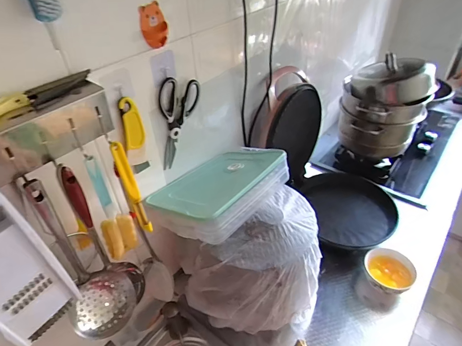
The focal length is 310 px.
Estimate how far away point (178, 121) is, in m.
0.678
